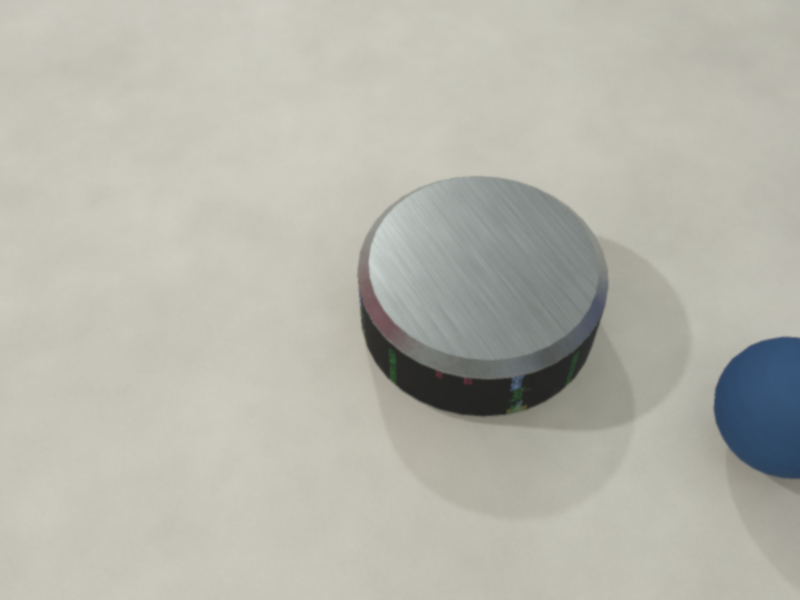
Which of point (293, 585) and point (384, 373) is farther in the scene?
point (384, 373)

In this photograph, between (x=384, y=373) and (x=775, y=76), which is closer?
(x=384, y=373)

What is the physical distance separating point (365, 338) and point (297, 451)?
0.151 ft

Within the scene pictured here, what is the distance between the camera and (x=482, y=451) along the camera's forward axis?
301 mm

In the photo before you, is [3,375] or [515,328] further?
[3,375]

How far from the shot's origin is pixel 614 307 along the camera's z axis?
1.096 ft

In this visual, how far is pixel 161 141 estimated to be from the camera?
0.384m

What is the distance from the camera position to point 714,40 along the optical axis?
0.419 m

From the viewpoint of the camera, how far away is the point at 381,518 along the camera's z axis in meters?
0.288

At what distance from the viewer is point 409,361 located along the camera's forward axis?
290mm

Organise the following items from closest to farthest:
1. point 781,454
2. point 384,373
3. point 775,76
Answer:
point 781,454
point 384,373
point 775,76

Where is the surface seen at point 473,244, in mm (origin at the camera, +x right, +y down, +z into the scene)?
(25, -19, 307)

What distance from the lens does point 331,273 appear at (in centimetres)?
34.4

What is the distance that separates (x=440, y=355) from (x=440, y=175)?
0.113m

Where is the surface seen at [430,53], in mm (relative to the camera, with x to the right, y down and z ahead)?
(14, -114, 415)

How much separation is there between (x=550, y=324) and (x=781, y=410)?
73 mm

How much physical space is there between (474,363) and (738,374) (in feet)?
0.267

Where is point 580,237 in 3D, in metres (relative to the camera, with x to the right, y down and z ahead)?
(0.062, -0.021, 0.308)

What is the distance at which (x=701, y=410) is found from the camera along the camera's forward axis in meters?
0.309

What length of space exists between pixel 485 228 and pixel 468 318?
0.038m

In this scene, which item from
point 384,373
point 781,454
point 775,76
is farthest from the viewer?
point 775,76

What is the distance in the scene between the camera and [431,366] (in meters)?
0.284

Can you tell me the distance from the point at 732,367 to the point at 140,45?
0.299 meters
